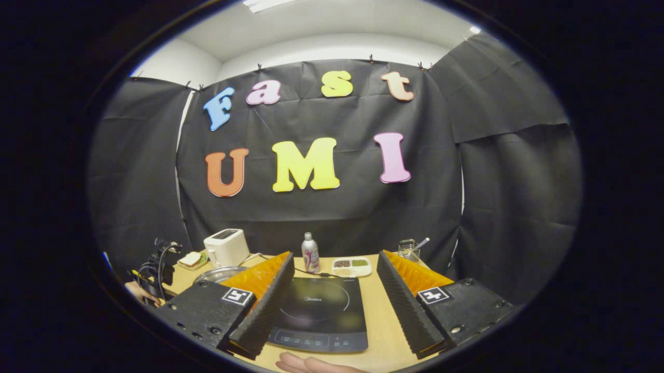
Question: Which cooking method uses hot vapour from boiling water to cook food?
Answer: Steaming.

Question: Along the viewing direction, how far away is the cooktop near column 319, row 306, in m?
Answer: 0.348

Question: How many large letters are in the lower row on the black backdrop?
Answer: Three letters.

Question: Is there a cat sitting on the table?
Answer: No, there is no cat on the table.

Question: What distance separates the point at column 291, row 113 from the cooktop near column 319, row 306, in m?
Answer: 1.070

Question: How far does the camera sit from the point at column 260, row 151, in m?
Answer: 0.869

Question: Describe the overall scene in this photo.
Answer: A fisheye view shows two dark gripper jaws with orange parts reaching over a light-coloured table that holds a flat black cooktop, a white toaster, a bottle and a few other items. Black cloth hangs behind the table, decorated with large colourful letters. A person's hand is partly visible at the bottom.

